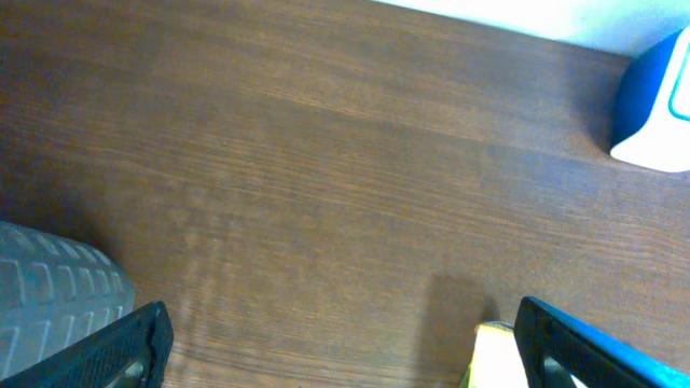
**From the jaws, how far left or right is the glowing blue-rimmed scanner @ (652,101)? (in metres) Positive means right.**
+0.303

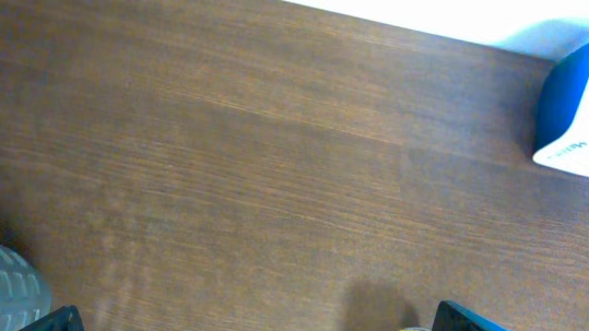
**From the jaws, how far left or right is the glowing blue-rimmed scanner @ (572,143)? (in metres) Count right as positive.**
+0.311

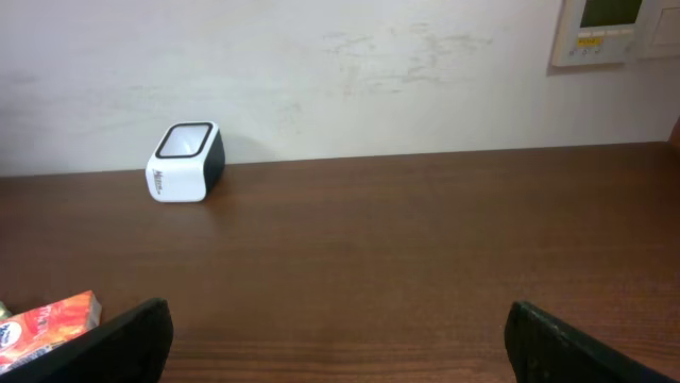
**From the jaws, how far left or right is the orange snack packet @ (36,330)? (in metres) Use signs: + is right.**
-0.250

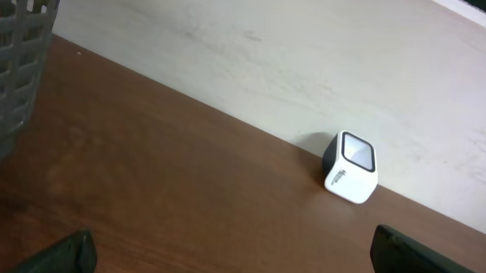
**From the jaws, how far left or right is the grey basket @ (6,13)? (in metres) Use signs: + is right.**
-0.158

